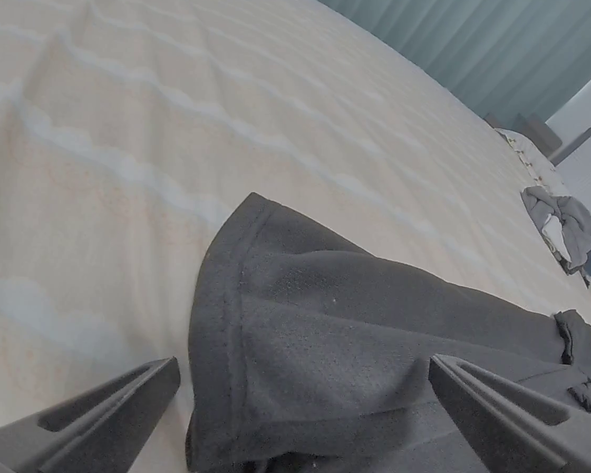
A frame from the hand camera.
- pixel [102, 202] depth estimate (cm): 11
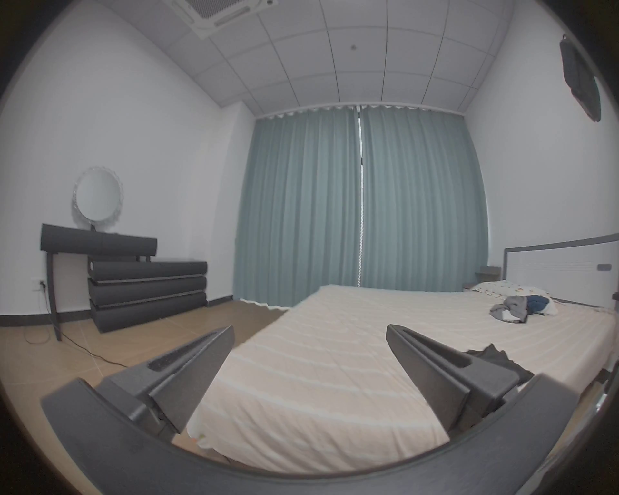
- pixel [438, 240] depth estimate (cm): 162
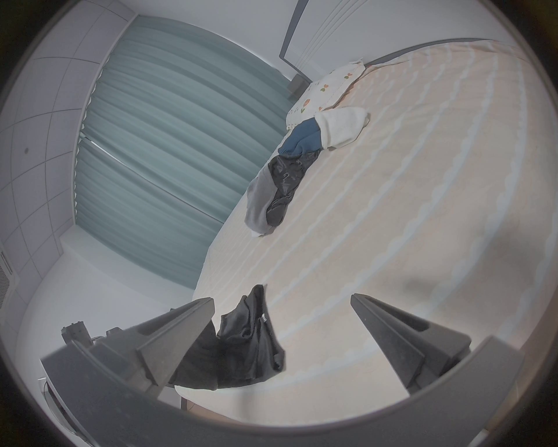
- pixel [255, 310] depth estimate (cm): 30
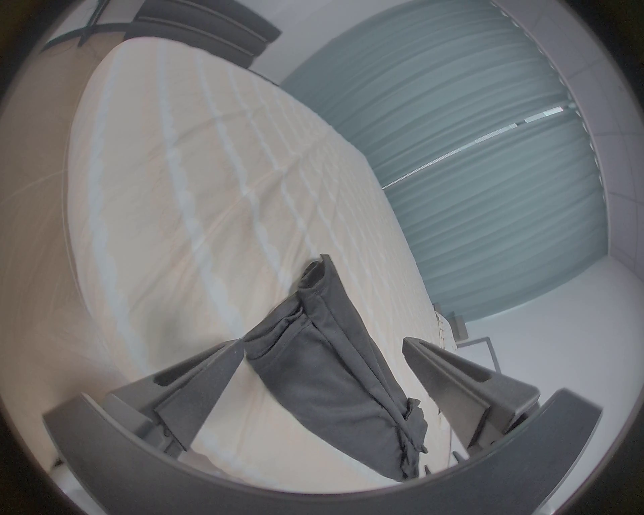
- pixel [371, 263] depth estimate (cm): 42
